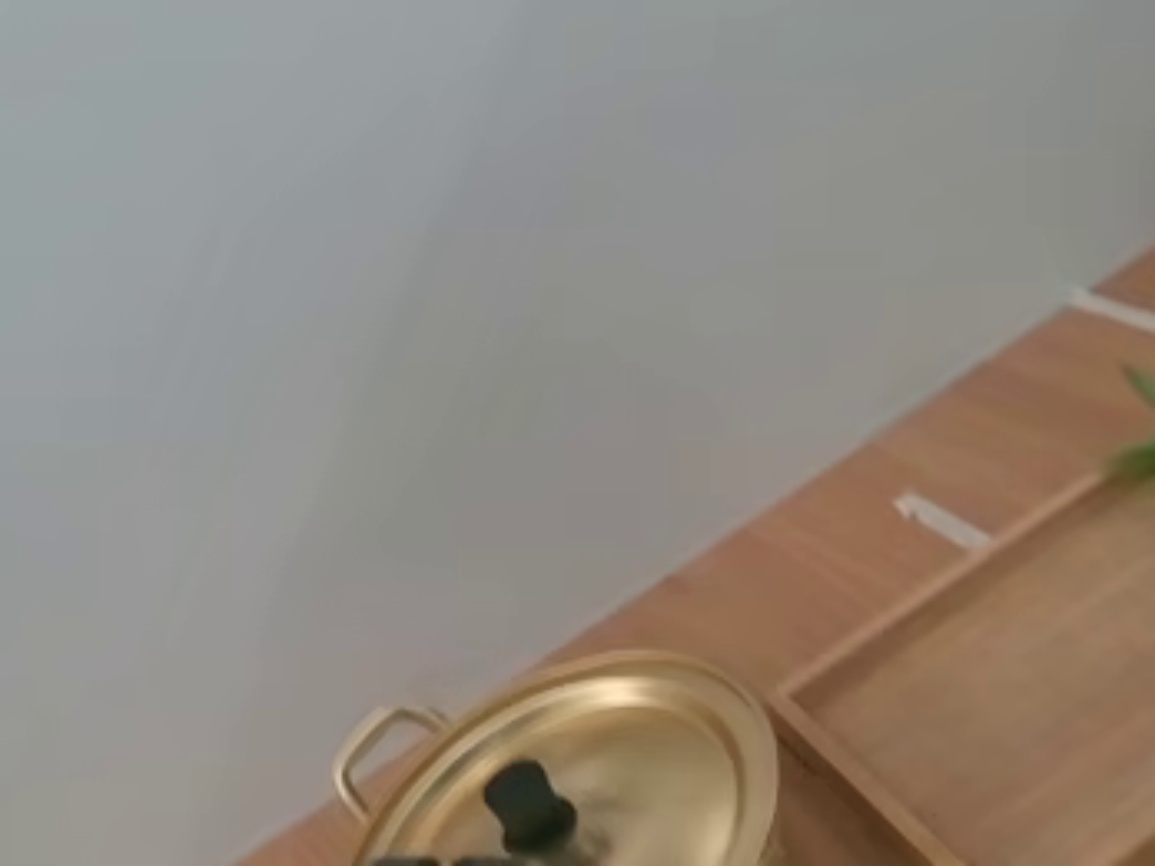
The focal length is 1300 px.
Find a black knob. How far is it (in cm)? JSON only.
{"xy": [539, 817], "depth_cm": 43.1}
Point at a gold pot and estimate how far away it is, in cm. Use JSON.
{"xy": [618, 768], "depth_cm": 45.8}
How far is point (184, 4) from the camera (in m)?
0.47
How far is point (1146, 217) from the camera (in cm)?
69.9
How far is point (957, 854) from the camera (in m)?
0.45
